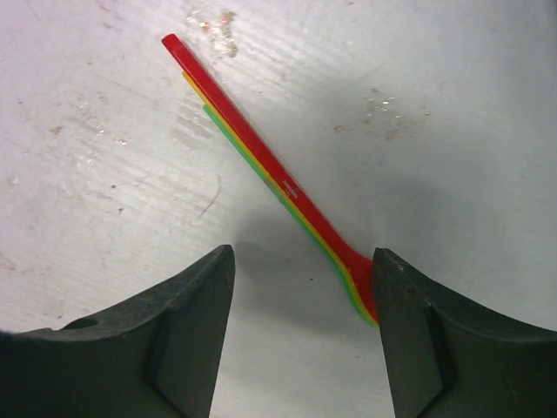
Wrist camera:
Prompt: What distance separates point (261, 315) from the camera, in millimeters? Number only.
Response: 165

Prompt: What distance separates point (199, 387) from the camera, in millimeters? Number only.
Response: 103

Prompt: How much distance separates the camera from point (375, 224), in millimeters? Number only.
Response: 151

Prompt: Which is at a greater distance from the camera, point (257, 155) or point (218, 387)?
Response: point (218, 387)

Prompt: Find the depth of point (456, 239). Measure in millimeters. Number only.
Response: 150

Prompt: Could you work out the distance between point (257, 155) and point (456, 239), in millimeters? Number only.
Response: 88

